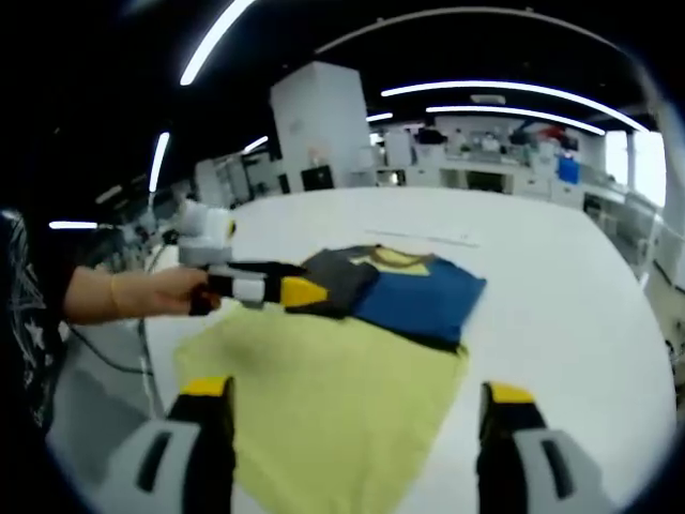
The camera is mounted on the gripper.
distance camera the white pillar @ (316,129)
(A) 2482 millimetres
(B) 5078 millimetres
A
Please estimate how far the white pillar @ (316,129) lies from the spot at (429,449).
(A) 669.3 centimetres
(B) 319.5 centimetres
B
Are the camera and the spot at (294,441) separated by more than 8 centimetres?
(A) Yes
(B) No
A
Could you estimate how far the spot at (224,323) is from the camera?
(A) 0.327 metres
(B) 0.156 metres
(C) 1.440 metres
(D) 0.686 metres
A
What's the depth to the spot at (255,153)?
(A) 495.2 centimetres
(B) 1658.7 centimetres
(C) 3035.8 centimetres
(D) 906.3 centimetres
A
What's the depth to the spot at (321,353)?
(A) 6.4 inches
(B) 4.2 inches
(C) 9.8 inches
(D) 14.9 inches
C
